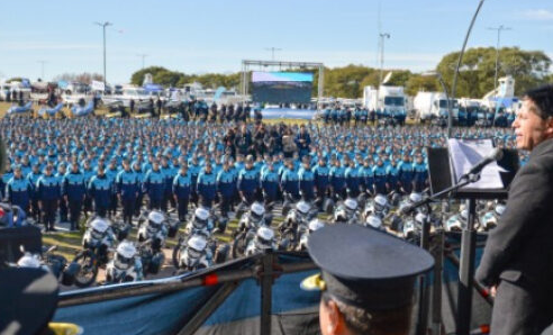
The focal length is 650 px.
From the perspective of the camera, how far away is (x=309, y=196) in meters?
22.4

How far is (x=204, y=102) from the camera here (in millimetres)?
55657

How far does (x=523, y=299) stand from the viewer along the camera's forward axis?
3054mm

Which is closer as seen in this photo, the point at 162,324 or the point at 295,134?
the point at 162,324

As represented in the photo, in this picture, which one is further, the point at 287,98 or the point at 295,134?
the point at 287,98

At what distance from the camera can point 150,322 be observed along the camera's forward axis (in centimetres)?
325

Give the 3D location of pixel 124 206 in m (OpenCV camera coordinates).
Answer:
(-4.57, 1.17, 19.62)

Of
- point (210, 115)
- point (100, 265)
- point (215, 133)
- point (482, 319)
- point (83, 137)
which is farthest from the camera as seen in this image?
point (210, 115)

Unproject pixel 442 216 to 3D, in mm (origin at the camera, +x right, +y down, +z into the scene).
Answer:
(3873, 1141, 14973)

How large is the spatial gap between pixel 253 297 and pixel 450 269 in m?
1.58

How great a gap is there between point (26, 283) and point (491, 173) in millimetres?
2869

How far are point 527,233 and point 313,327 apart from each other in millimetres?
1376

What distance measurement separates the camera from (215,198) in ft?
69.1

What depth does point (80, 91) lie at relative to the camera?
77111 mm

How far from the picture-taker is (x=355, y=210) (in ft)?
54.7

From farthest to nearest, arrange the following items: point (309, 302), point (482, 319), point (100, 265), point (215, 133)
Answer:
point (215, 133), point (100, 265), point (482, 319), point (309, 302)

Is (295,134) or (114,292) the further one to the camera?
(295,134)

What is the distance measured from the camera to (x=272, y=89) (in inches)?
2720

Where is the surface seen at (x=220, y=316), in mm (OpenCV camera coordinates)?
(-295, 790, 3430)

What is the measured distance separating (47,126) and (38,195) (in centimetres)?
2036

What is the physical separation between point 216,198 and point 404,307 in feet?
64.4

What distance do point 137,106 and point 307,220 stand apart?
48863 millimetres

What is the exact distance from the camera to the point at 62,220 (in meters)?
19.8
